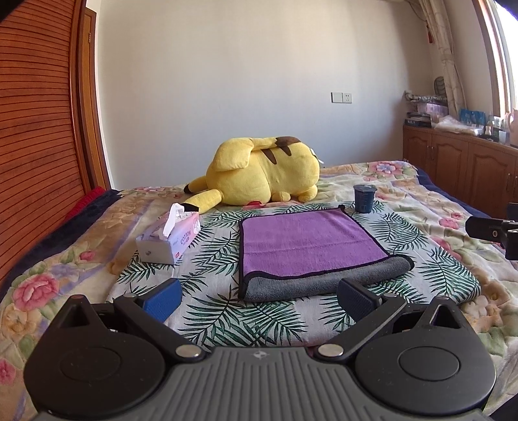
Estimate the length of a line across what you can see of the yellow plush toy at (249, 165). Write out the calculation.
Real size ≈ 20.9 cm
Edges: (246, 137), (253, 201)
Size in the image = √((253 - 246)² + (201 - 137)²) = 64 px
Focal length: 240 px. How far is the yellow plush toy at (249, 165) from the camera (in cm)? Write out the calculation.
Distance from the camera = focal length × real size / size in the image = 240 × 20.9 / 64 = 78.4 cm
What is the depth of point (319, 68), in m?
1.45
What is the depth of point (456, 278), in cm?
31.3
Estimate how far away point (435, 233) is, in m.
0.51
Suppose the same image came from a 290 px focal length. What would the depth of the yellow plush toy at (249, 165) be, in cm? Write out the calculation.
Distance from the camera = focal length × real size / size in the image = 290 × 20.9 / 64 = 94.7 cm
